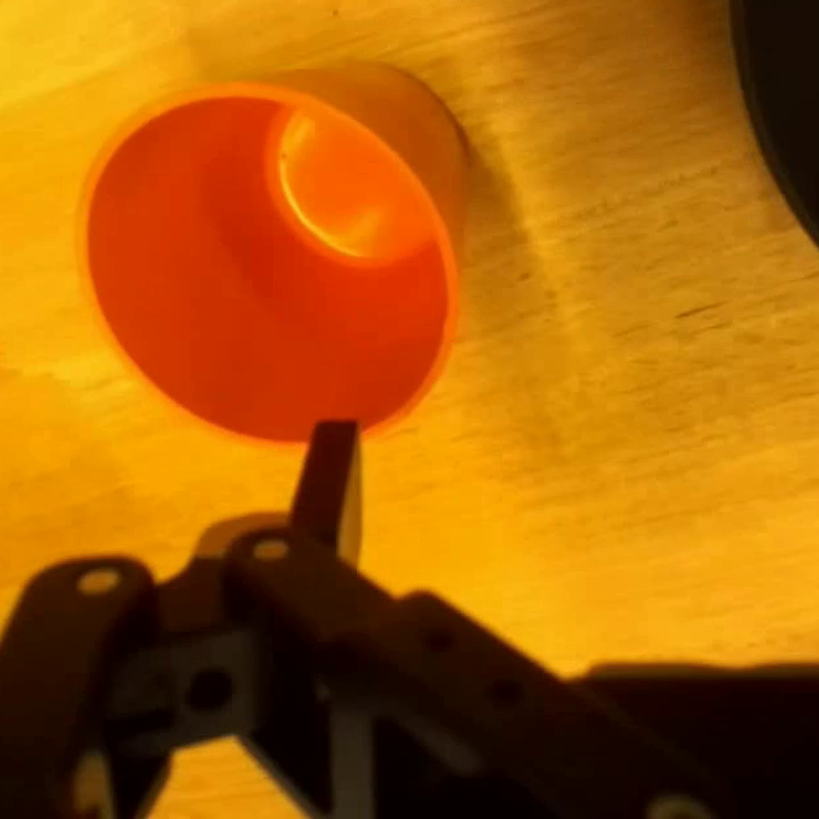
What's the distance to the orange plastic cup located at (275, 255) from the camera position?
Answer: 258 mm
